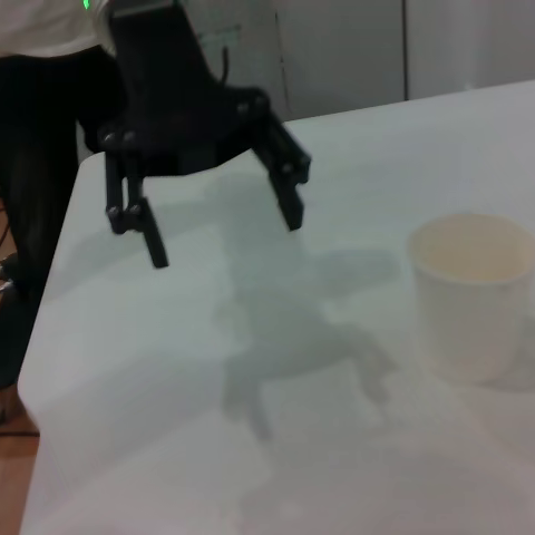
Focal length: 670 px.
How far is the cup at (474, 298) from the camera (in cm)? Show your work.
True size ≈ 10.3 cm
Opposite edges: (474, 214), (474, 382)
Apparent size = 382 − 214 = 168 px
Distance = focal length × true size / apparent size = 670 × 10.3 / 168 = 41.1 cm
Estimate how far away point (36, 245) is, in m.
1.450
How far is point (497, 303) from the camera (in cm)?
37.0
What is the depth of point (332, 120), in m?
0.769
